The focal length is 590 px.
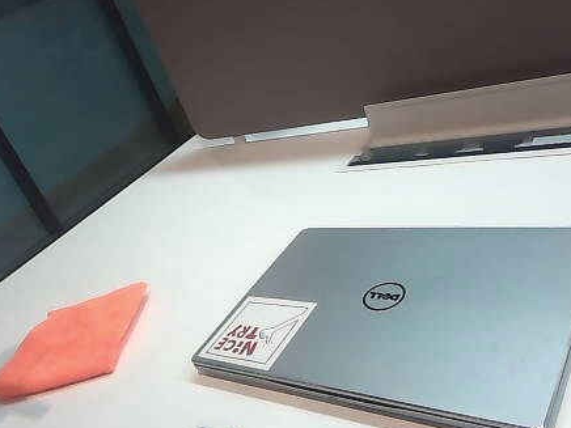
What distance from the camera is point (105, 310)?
2.417 feet

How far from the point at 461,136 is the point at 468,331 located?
436 mm

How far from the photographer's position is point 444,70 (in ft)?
2.87

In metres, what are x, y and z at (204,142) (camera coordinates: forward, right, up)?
(1.294, -0.175, 0.157)

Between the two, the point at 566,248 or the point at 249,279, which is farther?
the point at 249,279

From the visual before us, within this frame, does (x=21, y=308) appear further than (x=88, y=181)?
No

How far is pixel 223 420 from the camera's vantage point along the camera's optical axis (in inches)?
20.09

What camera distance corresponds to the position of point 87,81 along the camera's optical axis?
3.36 meters

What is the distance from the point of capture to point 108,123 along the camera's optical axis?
347.1 centimetres

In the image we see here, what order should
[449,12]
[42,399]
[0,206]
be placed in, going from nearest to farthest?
[42,399] < [449,12] < [0,206]

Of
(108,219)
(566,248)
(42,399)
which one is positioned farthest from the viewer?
(108,219)

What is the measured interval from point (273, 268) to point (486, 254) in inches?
9.09

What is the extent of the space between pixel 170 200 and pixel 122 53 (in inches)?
109.82

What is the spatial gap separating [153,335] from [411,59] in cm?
54.2

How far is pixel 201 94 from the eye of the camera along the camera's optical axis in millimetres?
1152

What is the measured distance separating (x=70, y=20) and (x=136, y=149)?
31.67 inches

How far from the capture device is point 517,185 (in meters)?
0.68

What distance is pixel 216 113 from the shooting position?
45.91 inches

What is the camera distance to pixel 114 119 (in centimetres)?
350.6

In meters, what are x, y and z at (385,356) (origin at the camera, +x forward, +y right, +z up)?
(0.480, 0.081, -0.115)

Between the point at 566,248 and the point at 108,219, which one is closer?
the point at 566,248

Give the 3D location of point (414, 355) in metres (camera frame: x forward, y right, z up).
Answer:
(0.470, 0.102, -0.112)

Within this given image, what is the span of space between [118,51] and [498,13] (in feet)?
10.20
